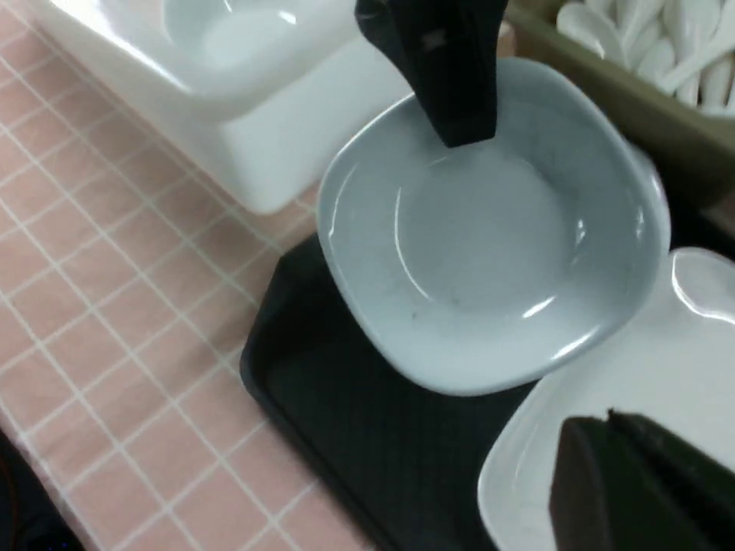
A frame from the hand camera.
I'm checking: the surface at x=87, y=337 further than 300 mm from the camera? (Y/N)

Y

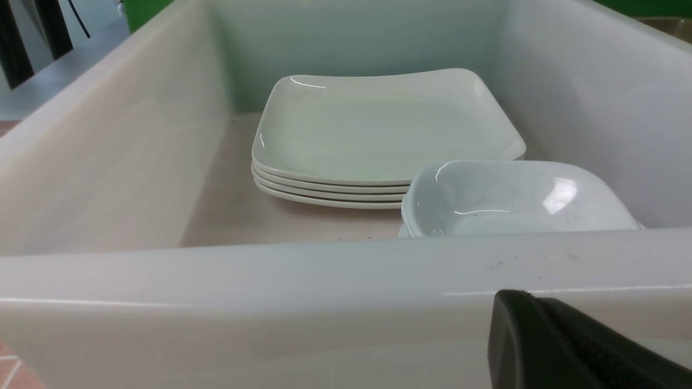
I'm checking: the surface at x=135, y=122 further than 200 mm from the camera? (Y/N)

Y

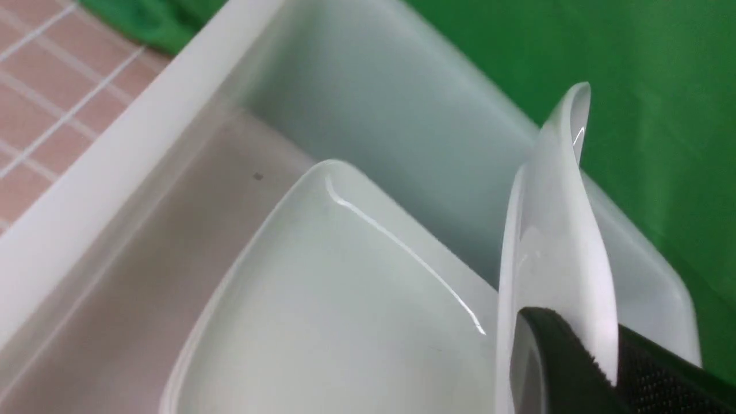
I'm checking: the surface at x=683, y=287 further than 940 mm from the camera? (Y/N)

N

